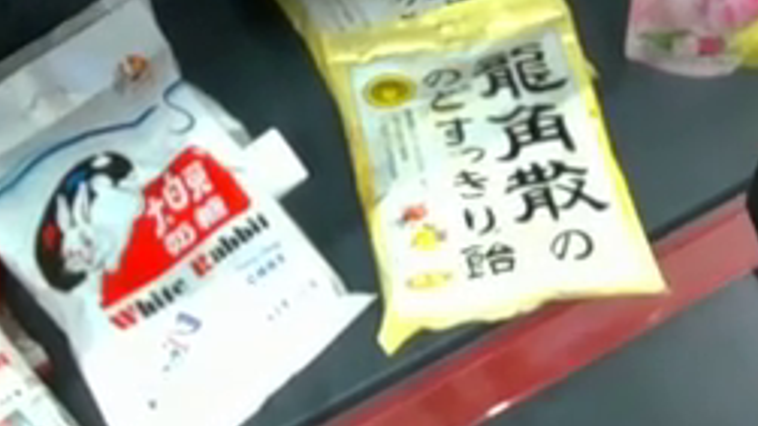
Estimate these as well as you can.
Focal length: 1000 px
Please work out how wide the yellow candy bag @ x=505, y=231 is.
Answer: Something like 12.3 centimetres.
Let me know the depth of the yellow candy bag @ x=505, y=231.
Answer: That's 47.3 centimetres.
